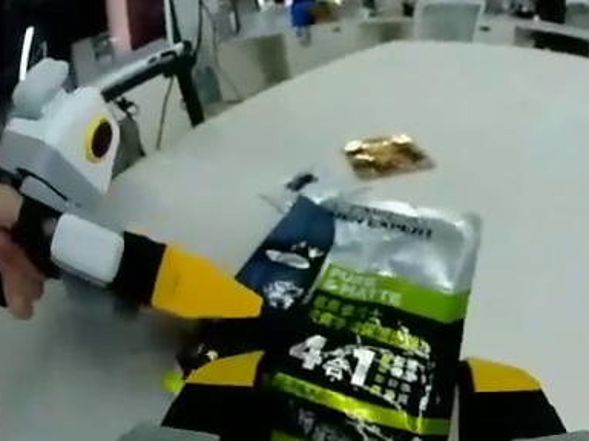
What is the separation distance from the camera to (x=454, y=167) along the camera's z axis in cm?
22.6

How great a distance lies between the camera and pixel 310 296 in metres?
0.157

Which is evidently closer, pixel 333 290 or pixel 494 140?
pixel 333 290

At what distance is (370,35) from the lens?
84.78 inches

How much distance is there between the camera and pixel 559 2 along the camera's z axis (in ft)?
5.338

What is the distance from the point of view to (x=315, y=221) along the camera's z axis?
0.674ft

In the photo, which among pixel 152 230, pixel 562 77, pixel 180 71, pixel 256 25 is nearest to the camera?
pixel 152 230

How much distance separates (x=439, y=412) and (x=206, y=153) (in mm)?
351

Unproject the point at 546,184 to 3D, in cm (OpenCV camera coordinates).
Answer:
(17.8, -2.6, 18.0)

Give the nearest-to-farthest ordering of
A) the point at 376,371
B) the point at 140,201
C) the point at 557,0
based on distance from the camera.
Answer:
the point at 376,371 → the point at 140,201 → the point at 557,0

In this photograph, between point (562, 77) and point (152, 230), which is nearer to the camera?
point (152, 230)

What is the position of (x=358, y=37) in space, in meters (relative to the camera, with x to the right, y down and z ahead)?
(0.423, -1.388, 2.143)

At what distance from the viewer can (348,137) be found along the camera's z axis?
1.027 feet

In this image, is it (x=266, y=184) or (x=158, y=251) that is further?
(x=266, y=184)

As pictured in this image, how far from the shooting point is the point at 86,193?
174 mm

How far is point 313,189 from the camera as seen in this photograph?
0.799 feet

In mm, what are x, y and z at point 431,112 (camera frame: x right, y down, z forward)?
(150, -122, 325)

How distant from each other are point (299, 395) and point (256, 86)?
3.634 m

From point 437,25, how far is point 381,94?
1331mm

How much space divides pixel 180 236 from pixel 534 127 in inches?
13.53

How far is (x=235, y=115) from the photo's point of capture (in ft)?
1.576

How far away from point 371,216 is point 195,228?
0.439 feet

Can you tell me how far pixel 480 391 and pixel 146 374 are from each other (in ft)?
0.508
